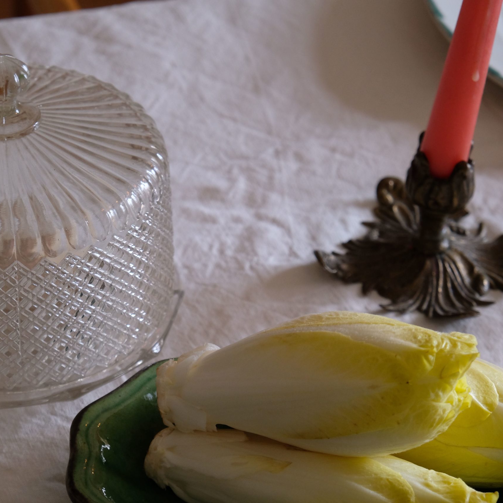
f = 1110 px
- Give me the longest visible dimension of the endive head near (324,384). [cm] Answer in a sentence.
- The maximum extent of the endive head near (324,384) is roughly 13.4 centimeters.
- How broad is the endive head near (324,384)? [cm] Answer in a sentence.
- The endive head near (324,384) has a width of 6.1 centimeters.
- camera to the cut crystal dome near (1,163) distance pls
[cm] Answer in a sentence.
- Seen from the camera, the cut crystal dome near (1,163) lies at a depth of 59.1 centimeters.
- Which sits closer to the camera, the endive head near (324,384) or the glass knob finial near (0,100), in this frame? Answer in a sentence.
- When the endive head near (324,384) and the glass knob finial near (0,100) are compared by distance to the camera, the closer is the endive head.
